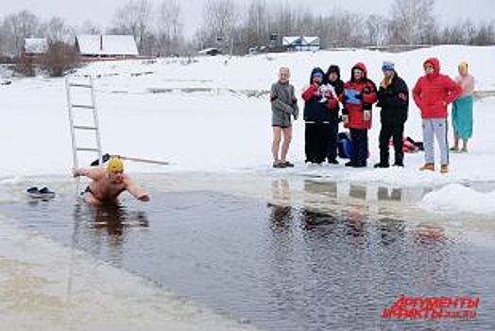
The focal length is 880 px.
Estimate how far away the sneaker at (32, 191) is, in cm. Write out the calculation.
Edges: (26, 191), (39, 191)
Physical size across the line of sight: about 16.9 cm
Size in the image = 39 - 26 = 13 px
Depth = focal length * physical size / size in the image = 880 * 16.9 / 13 = 1144.0 cm
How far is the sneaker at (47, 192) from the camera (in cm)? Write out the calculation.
Edges: (38, 192), (54, 192)
Physical size across the line of sight: about 20.8 cm
Size in the image = 54 - 38 = 16 px
Depth = focal length * physical size / size in the image = 880 * 20.8 / 16 = 1144.0 cm
